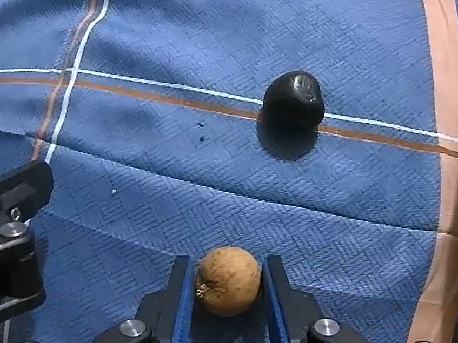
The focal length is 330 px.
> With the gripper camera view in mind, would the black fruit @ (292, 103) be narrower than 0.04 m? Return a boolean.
True
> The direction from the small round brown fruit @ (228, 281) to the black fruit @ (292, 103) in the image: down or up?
up
